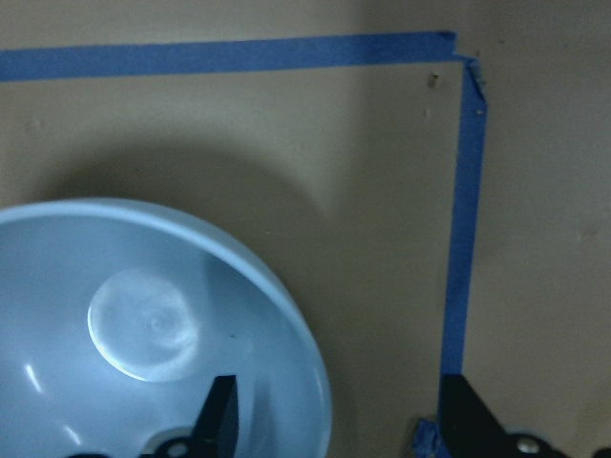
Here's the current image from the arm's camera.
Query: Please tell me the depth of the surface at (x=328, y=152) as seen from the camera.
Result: 16.4 centimetres
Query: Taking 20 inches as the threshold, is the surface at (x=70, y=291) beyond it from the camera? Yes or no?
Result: No
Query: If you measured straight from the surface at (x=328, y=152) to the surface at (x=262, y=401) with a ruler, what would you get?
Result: 10.1 centimetres
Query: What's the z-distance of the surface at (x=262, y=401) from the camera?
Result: 17.5 centimetres
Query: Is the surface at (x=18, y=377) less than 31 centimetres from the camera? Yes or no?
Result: Yes
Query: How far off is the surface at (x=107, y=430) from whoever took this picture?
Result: 18.4 centimetres
